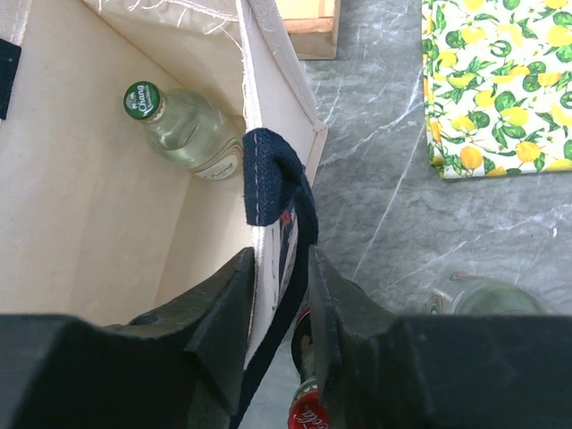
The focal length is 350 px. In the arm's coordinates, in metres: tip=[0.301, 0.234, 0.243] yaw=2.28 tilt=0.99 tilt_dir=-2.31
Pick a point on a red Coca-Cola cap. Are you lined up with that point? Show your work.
Red Coca-Cola cap: pixel (313, 413)
Where the gripper would land, going straight down: (280, 256)
Gap right in the picture ≈ 0.014 m
Gap up in the picture ≈ -0.062 m
Picture right, in the arm's axes = (cos(yaw), sin(yaw)) = (cos(2.28), sin(2.28)) = (-0.651, 0.759)
Picture up, in the arm's axes = (-sin(yaw), cos(yaw)) = (-0.759, -0.651)
Move = gap right × picture right + gap up × picture up = 0.014 × (-0.651, 0.759) + (-0.062) × (-0.759, -0.651) = (0.038, 0.051) m
Goal = tip + move = (0.301, 0.234) + (0.038, 0.051) = (0.339, 0.285) m
Distance to move = √(0.038² + 0.051²) = 0.064 m
Lined up (within 0.02 m)? 0.064 ≥ 0.02, so no
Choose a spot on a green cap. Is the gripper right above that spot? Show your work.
Green cap: pixel (142, 100)
Where the gripper would land, going straight down: (280, 256)
Gap right in the picture ≈ -0.110 m
Gap up in the picture ≈ 0.102 m
Picture right, in the arm's axes = (cos(yaw), sin(yaw)) = (cos(2.28), sin(2.28)) = (-0.651, 0.759)
Picture up, in the arm's axes = (-sin(yaw), cos(yaw)) = (-0.759, -0.651)
Move = gap right × picture right + gap up × picture up = -0.110 × (-0.651, 0.759) + 0.102 × (-0.759, -0.651) = (-0.006, -0.150) m
Goal = tip + move = (0.301, 0.234) + (-0.006, -0.150) = (0.295, 0.084) m
Distance to move = √((-0.006)² + (-0.150)²) = 0.150 m
Lined up (within 0.02 m)? 0.150 ≥ 0.02, so no
